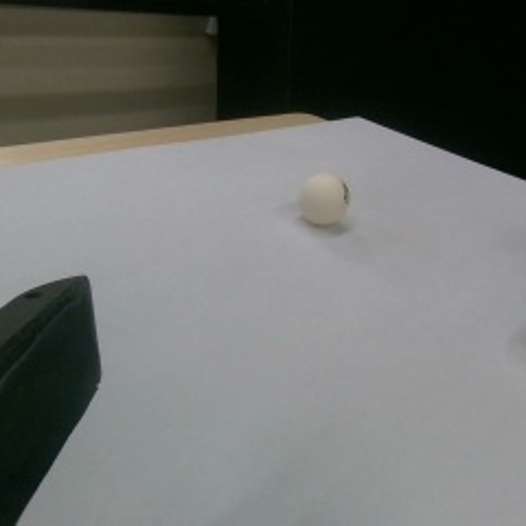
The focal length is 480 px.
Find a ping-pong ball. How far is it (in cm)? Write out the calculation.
Location: (323, 191)
Edges: (325, 174), (325, 224)
Size in the image = 224 - 174 = 50 px
Actual size: about 3.8 cm
Depth = focal length * actual size / size in the image = 480 * 3.8 / 50 = 36.5 cm
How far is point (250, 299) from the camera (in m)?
0.283
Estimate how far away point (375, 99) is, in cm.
119.0
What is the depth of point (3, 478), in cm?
6.3
